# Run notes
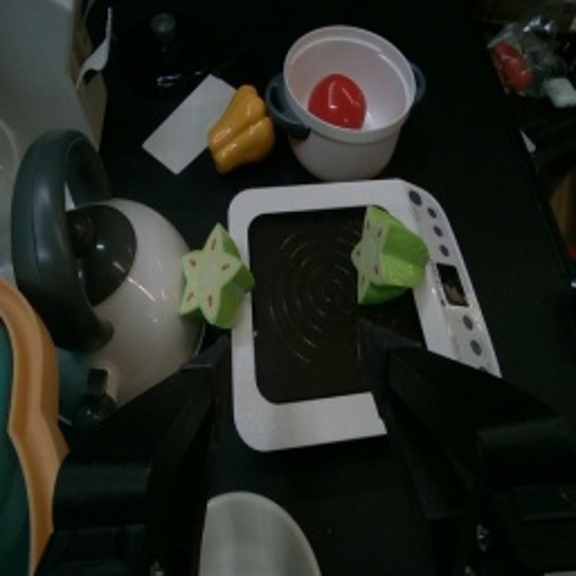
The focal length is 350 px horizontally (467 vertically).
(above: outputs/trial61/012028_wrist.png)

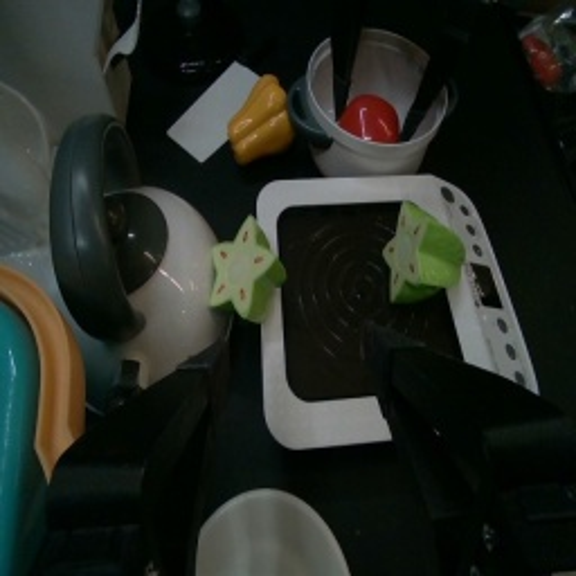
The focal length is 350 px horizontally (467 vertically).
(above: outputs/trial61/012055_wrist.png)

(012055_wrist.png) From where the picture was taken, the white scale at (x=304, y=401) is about 21.1 cm away.
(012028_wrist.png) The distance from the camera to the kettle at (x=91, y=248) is 19.8 cm.
